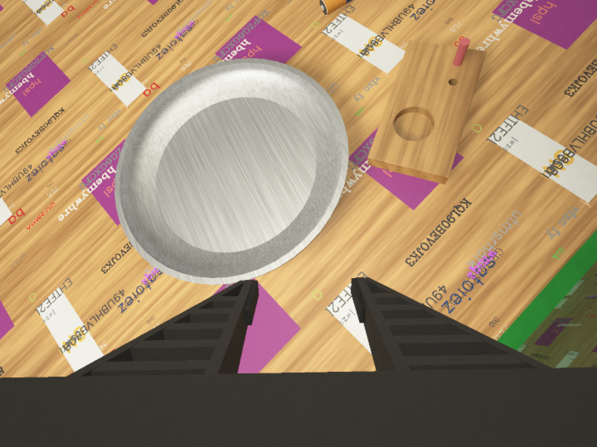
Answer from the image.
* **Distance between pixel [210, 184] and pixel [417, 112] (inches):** 6.8
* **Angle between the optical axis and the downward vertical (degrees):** 20
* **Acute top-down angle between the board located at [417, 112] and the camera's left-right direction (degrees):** 69
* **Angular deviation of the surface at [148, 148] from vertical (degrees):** 64
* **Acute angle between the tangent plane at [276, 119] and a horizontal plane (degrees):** 0
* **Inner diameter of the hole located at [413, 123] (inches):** 1.1
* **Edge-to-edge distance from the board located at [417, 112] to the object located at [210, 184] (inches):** 0.5
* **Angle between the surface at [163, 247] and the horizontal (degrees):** 28
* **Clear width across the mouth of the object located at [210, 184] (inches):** 7.1
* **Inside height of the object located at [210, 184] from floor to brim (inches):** 0.7
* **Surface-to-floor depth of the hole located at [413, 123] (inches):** 0.3
